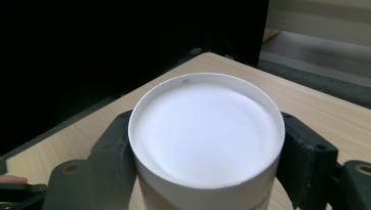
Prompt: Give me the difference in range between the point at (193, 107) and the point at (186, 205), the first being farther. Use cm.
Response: 2

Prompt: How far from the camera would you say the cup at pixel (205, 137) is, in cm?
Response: 8

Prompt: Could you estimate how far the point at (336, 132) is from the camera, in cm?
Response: 34

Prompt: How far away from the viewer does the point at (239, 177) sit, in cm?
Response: 7

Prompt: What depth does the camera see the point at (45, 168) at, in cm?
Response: 38

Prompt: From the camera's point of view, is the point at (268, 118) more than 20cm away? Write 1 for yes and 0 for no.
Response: 0

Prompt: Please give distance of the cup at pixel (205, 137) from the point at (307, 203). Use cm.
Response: 4

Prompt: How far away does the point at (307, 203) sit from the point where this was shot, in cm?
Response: 7

